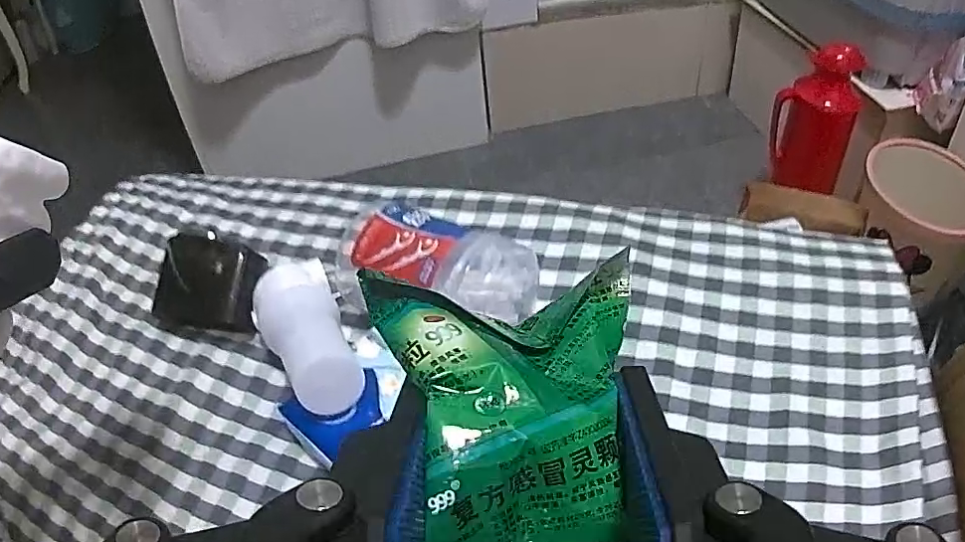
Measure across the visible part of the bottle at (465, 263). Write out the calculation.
Physical span ~ 9.8 cm
Endpoints: (341, 250), (539, 271)
Apparent span = sqrt((539 - 341)**2 + (271 - 250)**2) = 199 px
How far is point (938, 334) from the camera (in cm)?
72.4
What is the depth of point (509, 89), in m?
1.282
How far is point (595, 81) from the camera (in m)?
1.323
